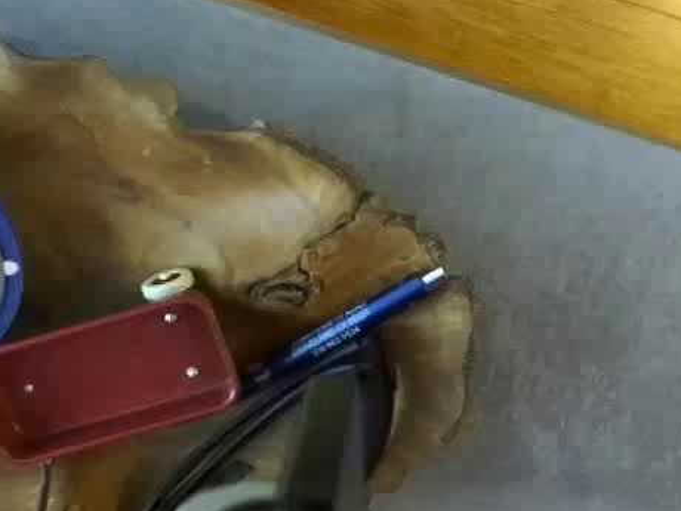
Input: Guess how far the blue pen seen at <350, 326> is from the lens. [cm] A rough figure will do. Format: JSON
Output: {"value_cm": 43}
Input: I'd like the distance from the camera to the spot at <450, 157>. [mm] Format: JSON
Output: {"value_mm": 462}
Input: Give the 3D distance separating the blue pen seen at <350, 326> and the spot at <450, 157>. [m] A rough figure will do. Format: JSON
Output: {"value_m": 0.09}
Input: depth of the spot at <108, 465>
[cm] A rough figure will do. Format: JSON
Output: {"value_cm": 47}
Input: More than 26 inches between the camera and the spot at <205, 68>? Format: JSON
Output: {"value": false}
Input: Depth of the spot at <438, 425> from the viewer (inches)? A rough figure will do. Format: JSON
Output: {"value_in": 17}
